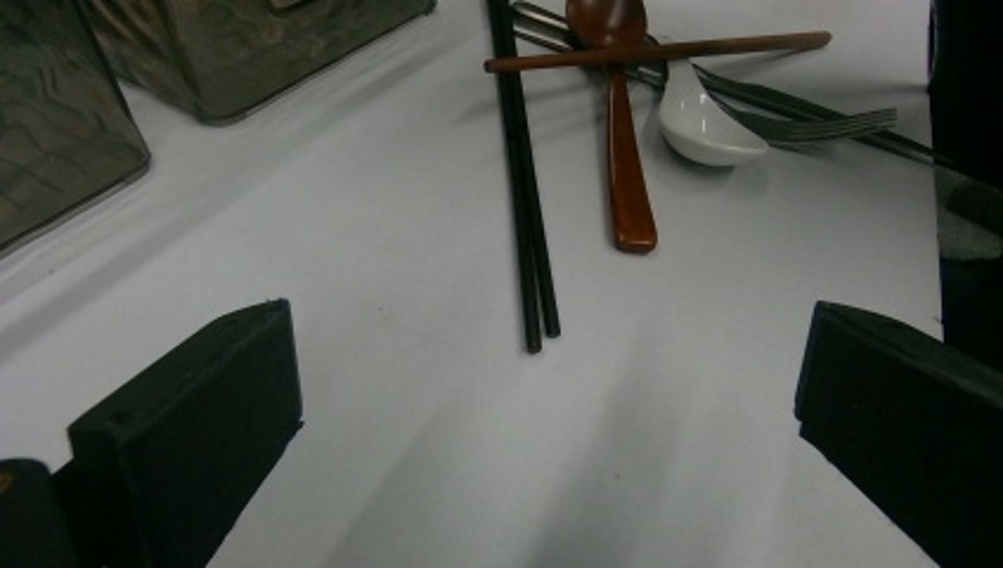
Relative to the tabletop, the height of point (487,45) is 0.000 m.
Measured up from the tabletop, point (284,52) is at 0.017 m.
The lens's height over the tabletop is 0.129 m.
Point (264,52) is 0.021 m above the tabletop.
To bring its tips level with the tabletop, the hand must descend 0.037 m.
